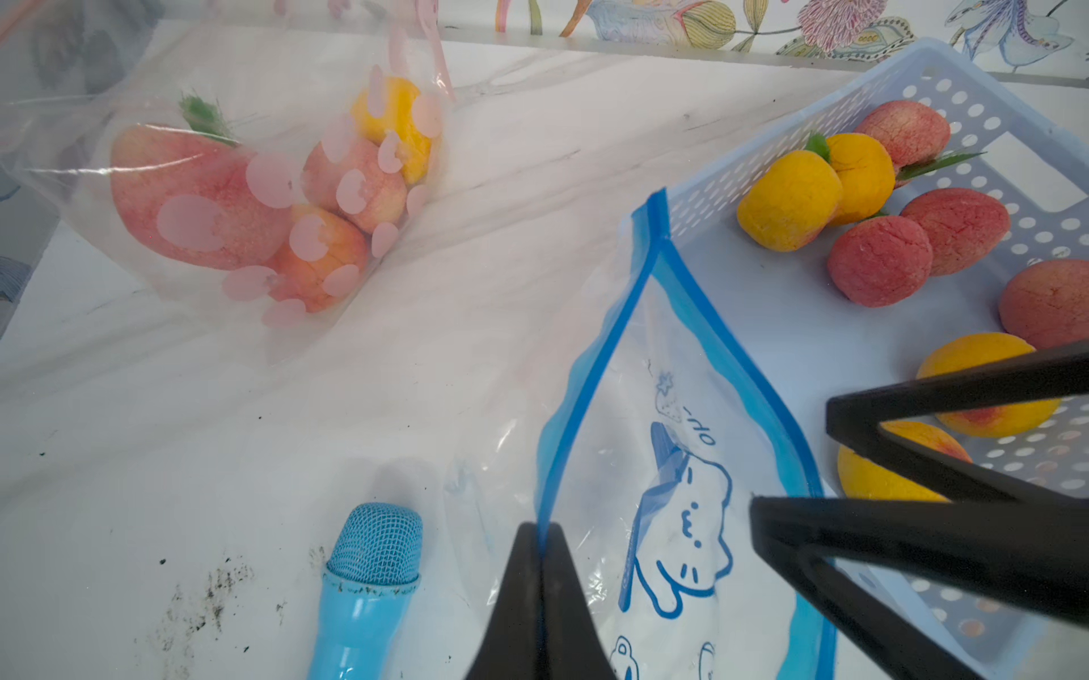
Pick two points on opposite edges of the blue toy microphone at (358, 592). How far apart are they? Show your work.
Real span ~ 4.0 cm
Opposite edges: (322, 587), (408, 600)
Apparent span = sqrt((408 - 322)**2 + (600 - 587)**2) = 87 px
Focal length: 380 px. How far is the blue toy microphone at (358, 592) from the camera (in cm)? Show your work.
Depth = focal length * real span / apparent span = 380 * 4.0 / 87 = 17.5 cm
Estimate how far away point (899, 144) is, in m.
0.293
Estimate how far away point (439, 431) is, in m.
0.250
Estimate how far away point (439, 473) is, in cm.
24.2
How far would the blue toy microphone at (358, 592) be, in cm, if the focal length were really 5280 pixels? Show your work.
Depth = focal length * real span / apparent span = 5280 * 4.0 / 87 = 242.8 cm
